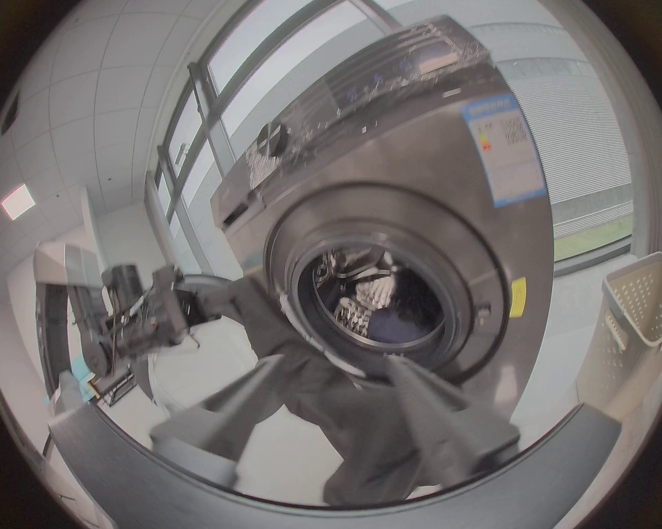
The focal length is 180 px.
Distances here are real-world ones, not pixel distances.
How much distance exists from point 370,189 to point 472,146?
122 mm

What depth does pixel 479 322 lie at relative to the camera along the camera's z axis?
0.657ft

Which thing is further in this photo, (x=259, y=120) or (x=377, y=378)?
(x=259, y=120)

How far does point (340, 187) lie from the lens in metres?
0.221

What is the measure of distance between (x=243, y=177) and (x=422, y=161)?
291 mm

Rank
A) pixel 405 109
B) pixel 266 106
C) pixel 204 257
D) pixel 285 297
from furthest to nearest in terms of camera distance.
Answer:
1. pixel 204 257
2. pixel 266 106
3. pixel 285 297
4. pixel 405 109

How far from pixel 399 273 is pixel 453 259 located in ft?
1.171

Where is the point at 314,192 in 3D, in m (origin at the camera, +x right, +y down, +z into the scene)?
(-0.024, -0.100, 0.239)

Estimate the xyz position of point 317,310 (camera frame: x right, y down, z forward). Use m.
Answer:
(-0.035, 0.112, 0.421)

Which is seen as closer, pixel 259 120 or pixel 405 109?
pixel 405 109

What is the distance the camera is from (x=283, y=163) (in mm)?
234

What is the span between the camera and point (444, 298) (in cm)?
21.4

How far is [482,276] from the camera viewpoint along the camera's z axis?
0.584 feet

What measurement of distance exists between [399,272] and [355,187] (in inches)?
15.51

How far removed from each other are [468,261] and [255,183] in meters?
0.333

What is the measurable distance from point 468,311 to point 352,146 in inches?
10.24

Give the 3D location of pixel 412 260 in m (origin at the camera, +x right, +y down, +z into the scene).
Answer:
(0.103, -0.004, 0.217)

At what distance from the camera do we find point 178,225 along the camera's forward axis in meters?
2.138

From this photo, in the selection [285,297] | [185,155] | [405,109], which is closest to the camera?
[405,109]

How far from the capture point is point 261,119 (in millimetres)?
1027

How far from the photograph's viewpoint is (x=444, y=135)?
0.136 m

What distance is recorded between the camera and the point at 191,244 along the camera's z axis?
2.068 m
